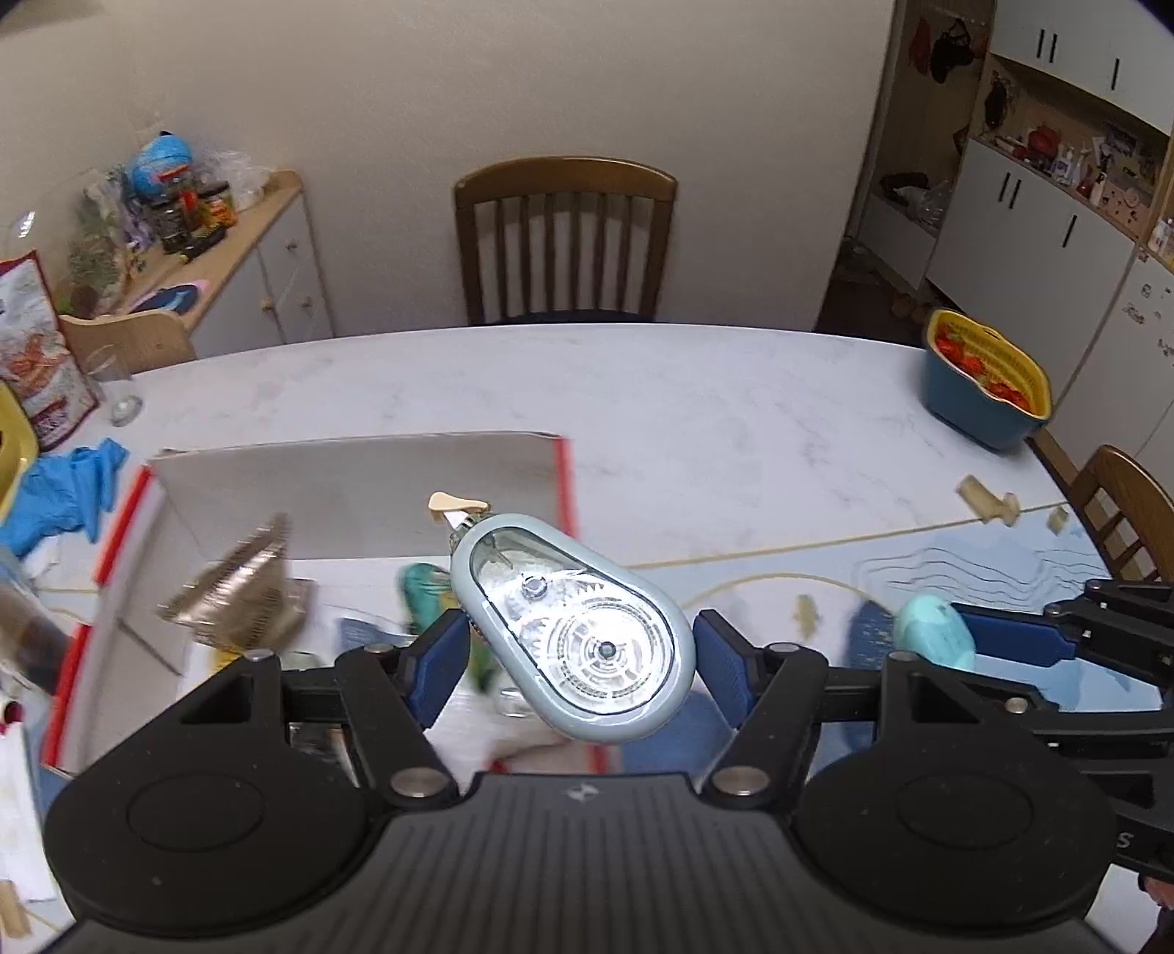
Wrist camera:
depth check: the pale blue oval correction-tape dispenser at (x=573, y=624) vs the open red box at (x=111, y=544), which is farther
the open red box

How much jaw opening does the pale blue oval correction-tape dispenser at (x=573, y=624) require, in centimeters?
4.7 centimeters

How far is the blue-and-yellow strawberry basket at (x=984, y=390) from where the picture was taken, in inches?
17.0 inches

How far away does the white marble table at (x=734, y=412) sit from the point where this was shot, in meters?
0.496 meters

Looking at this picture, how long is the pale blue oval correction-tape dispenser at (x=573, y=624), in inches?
3.0 inches

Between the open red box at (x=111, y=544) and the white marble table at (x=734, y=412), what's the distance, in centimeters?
50.7 centimeters

